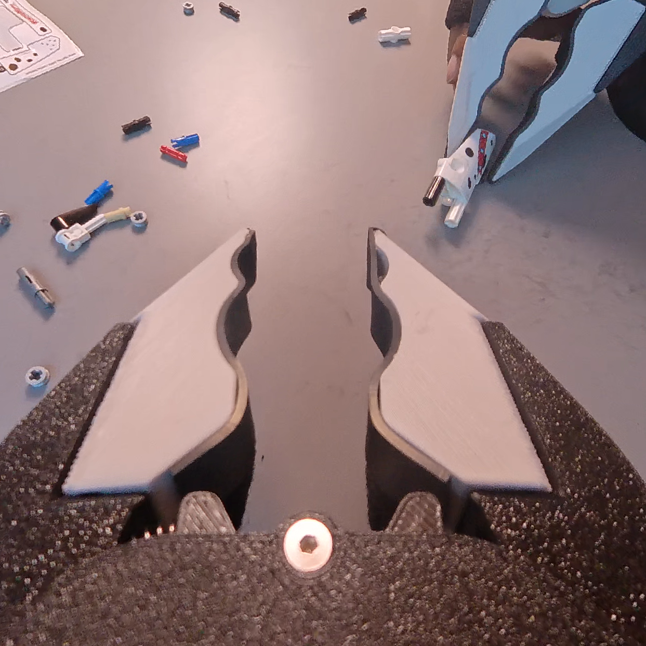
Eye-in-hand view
What depth would a depth sensor at the camera report for the point at (313, 287), in inches?
Answer:
8.0 inches.
What depth would a depth sensor at the camera report for the point at (69, 221), in inches?
Answer:
7.7 inches.
What depth would a depth sensor at the camera report for the point at (276, 284), in inches?
Answer:
8.0 inches.
What depth would a depth sensor at the camera report for the point at (351, 190), in inches?
Answer:
9.1 inches.
What depth would a depth sensor at the camera report for the point at (610, 467), in inches?
Answer:
2.7 inches.
What depth would a depth sensor at the camera report for the point at (332, 454), in inches?
Answer:
6.9 inches.
